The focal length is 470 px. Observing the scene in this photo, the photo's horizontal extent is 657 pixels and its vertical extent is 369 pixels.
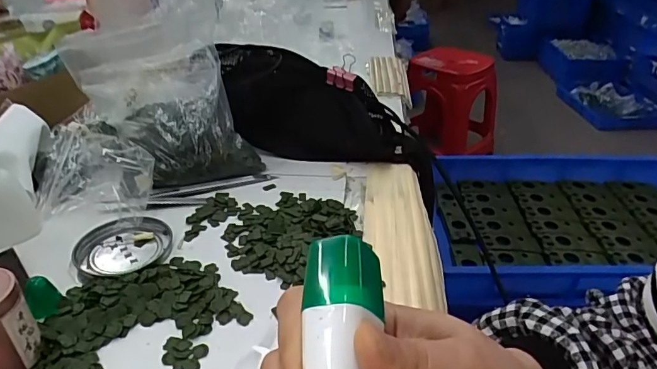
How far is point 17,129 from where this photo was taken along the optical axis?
1.618 ft

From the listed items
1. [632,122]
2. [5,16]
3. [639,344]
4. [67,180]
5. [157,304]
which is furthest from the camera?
[632,122]

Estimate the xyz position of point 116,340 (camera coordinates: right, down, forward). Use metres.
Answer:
(-0.149, 0.110, 0.332)

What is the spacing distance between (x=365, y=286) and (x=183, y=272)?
0.251 metres

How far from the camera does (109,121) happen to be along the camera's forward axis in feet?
1.686

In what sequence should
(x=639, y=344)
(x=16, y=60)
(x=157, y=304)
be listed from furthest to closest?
(x=16, y=60)
(x=157, y=304)
(x=639, y=344)

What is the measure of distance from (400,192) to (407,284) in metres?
0.137

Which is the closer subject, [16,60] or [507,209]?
[16,60]

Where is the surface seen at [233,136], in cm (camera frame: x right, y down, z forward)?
(-10.5, -5.2, 51.9)

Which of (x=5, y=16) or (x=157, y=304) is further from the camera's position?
(x=5, y=16)

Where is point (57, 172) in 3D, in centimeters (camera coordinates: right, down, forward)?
(-27.2, -1.2, 47.7)

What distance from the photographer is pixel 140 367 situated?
1.039 feet

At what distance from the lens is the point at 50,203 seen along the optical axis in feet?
1.546

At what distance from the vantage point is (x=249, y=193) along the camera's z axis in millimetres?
497

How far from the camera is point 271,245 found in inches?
16.12

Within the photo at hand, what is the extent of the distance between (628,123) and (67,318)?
2809mm

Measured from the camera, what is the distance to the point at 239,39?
0.699 m

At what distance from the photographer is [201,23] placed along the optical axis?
1.826 ft

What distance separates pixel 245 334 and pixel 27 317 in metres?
0.139

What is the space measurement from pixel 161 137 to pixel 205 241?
12.8 cm

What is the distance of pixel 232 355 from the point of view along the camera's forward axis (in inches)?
12.69

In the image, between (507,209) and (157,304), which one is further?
(507,209)
